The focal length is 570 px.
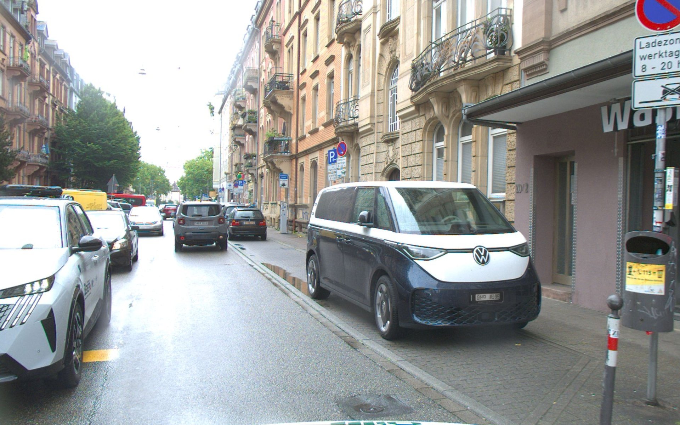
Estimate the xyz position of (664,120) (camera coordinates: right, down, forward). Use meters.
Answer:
(3.84, -1.01, 6.88)

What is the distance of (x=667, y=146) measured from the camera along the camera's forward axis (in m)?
8.31

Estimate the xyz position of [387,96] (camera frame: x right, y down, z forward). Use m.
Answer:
(1.37, -3.49, 18.60)

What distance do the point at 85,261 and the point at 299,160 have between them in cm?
2544

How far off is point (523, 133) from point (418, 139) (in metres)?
5.23

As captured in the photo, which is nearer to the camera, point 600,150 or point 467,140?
point 600,150

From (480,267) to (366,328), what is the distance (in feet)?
5.86

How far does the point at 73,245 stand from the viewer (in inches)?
214

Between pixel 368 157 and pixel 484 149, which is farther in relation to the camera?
pixel 368 157

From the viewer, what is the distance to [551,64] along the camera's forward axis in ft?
32.9

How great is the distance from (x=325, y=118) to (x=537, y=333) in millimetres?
19686

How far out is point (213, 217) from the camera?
63.0 feet

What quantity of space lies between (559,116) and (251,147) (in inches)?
1787

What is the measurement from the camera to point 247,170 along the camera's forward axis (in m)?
50.2

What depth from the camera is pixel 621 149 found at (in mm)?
8230

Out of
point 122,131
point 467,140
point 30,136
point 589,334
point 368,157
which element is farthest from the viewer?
point 122,131

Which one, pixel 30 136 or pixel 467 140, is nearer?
pixel 467 140

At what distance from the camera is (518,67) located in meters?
11.0

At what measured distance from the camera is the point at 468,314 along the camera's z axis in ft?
21.6

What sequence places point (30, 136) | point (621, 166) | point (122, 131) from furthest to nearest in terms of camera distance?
point (122, 131) → point (30, 136) → point (621, 166)

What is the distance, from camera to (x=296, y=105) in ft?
104

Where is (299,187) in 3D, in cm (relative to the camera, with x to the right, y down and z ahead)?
(-250, -111, 3102)

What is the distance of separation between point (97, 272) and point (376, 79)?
45.5 ft
